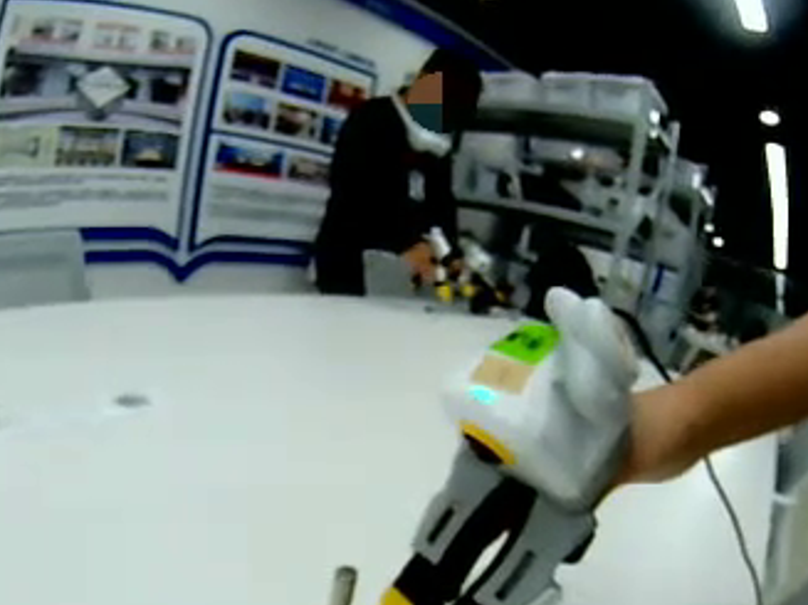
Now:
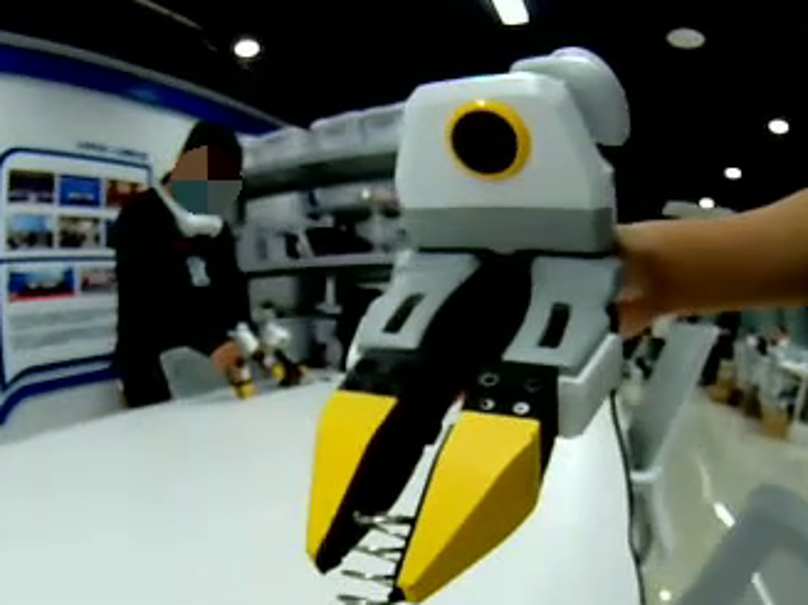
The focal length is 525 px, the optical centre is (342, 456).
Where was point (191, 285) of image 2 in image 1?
[407, 196]
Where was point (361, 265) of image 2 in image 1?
[567, 221]
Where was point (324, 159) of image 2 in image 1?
[549, 110]
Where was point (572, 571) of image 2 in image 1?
[713, 542]
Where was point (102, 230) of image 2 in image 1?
[318, 125]
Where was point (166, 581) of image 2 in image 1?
[369, 439]
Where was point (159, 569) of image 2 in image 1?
[362, 428]
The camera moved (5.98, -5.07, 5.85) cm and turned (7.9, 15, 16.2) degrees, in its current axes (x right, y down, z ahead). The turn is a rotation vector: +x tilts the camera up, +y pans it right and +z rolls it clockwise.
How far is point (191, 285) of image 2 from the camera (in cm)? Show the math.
Same point in image 1: (407, 196)
Lens distortion: too large to triangulate
Depth by eye ≈ 153.2 cm
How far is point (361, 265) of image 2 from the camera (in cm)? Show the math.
Same point in image 1: (567, 221)
Lens distortion: too large to triangulate
Depth by eye ≈ 235.3 cm
